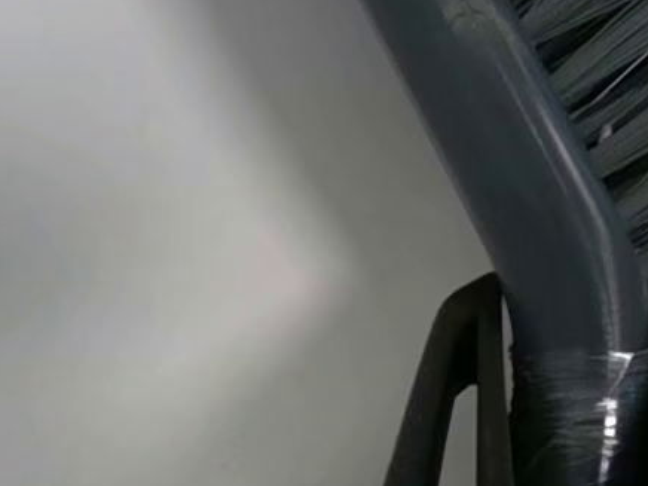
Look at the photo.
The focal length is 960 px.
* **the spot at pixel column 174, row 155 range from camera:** 0.165 m
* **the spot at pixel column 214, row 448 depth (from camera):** 0.154 m
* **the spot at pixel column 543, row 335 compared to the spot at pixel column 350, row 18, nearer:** The spot at pixel column 543, row 335
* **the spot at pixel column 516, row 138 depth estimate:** 0.112 m
